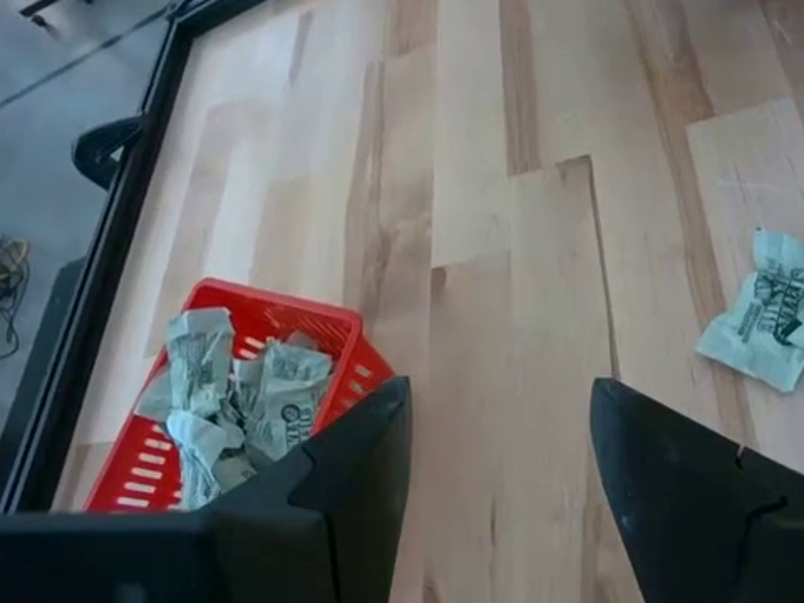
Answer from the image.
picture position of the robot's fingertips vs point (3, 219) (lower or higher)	lower
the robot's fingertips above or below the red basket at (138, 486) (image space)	above
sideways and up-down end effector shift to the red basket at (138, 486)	160 mm left and 112 mm down
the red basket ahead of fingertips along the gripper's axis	114 mm
